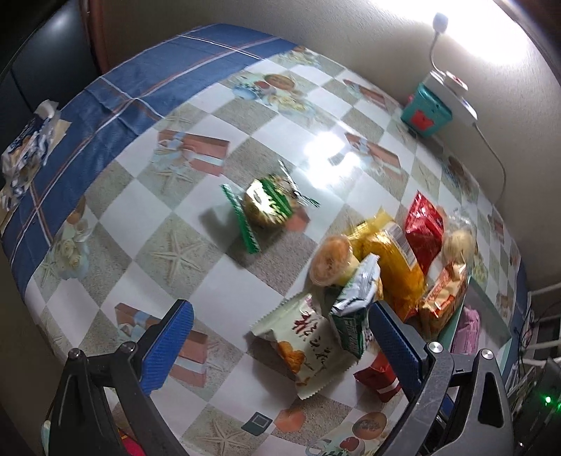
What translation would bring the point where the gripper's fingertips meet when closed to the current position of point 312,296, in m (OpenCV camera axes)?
(0.029, 0.014, 0.052)

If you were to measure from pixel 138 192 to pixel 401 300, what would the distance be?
0.971 ft

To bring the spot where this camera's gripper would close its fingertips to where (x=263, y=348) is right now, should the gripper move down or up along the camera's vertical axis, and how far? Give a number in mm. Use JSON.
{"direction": "down", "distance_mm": 59}

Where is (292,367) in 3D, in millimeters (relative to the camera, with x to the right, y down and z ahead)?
(11, 102, 153)

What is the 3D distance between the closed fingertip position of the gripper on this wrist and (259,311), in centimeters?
6.0

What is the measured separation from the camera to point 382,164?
0.867 ft

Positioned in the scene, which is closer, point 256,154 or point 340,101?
point 256,154

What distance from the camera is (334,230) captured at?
0.718 ft

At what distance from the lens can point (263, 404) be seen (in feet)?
0.509

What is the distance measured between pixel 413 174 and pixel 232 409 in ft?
1.245

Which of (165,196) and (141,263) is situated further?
(165,196)

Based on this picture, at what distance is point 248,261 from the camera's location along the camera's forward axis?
0.192m

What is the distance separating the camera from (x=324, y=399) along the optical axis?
167mm

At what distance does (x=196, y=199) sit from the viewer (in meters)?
0.198

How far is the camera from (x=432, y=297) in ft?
0.628

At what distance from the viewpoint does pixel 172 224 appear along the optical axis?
0.611 ft

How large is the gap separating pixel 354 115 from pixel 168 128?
10.76 inches

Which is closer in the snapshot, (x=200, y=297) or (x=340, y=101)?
(x=200, y=297)

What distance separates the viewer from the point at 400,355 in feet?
0.237

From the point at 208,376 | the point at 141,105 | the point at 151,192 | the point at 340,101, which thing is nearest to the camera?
the point at 208,376

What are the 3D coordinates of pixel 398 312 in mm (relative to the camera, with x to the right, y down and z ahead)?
(126, 76, 195)

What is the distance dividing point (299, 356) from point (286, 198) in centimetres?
13.8

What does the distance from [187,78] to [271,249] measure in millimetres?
306

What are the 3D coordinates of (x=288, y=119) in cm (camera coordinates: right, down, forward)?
(1.2, -16.2, 25.3)

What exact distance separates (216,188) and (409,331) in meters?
0.199

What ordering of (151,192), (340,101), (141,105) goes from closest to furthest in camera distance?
1. (151,192)
2. (141,105)
3. (340,101)

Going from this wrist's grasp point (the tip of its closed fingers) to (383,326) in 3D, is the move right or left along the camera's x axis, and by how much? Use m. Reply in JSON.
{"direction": "right", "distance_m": 0.052}
